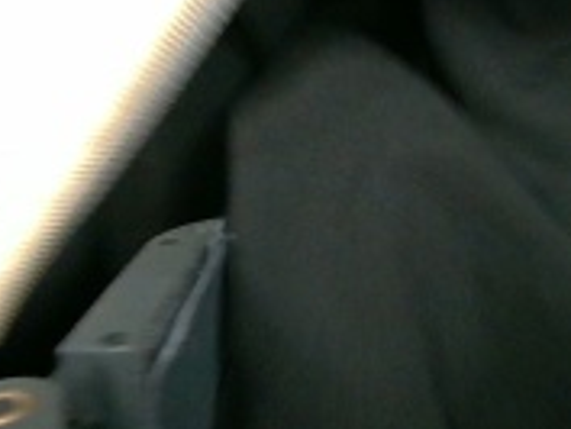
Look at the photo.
What's the distance to the black garment at [401, 317] from the camera position? [centimeters]
=> 9.8 centimetres.
Is the separation between the point at [291, 408] and the camera under 20 centimetres?
=> Yes.
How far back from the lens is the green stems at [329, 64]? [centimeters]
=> Green stems not visible.
